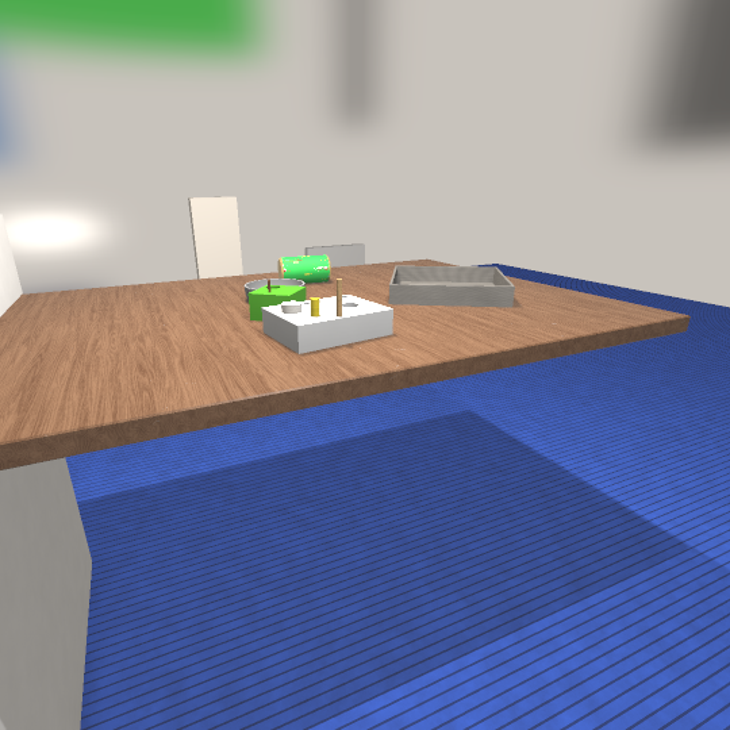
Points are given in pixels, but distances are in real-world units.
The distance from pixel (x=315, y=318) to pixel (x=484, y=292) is 386 millimetres.
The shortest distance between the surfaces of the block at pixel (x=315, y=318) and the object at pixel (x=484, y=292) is 126 millimetres.
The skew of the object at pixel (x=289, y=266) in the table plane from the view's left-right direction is 18°.
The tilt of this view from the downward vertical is 69°.
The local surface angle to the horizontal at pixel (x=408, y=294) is 90°.
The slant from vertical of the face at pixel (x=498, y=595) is 90°.
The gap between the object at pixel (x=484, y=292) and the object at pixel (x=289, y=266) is 154 millimetres.
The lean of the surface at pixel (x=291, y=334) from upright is 0°.
